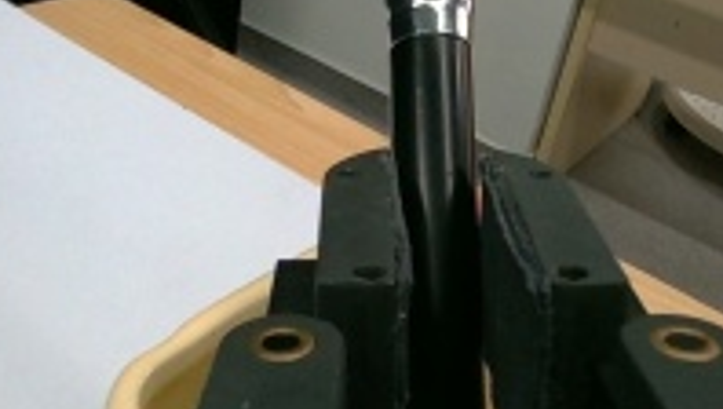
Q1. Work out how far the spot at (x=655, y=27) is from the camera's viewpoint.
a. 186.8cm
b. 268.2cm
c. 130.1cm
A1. c.

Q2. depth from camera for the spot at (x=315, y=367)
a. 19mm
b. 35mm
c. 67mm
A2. c.

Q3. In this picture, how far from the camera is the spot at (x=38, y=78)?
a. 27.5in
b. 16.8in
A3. b.

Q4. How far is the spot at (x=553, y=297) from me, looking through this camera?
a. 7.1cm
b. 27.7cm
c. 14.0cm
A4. a.

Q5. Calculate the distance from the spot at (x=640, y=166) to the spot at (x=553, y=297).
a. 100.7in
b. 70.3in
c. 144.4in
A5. b.

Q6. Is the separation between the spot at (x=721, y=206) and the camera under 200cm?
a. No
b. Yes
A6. b.

